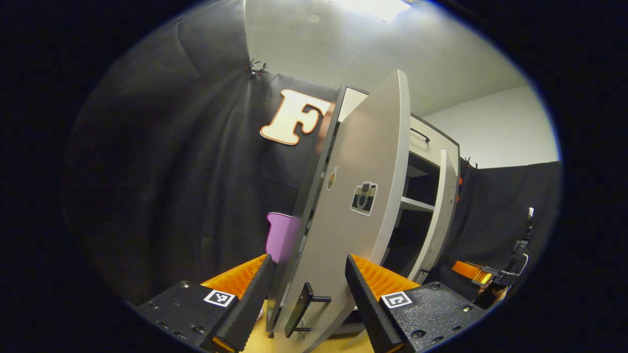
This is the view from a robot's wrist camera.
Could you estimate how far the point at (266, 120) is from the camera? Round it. 70 centimeters
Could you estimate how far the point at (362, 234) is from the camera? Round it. 16 centimeters
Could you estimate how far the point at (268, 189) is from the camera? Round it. 67 centimeters
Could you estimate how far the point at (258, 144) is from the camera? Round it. 67 centimeters
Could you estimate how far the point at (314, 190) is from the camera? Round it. 36 centimeters
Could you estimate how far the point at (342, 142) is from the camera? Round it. 33 centimeters
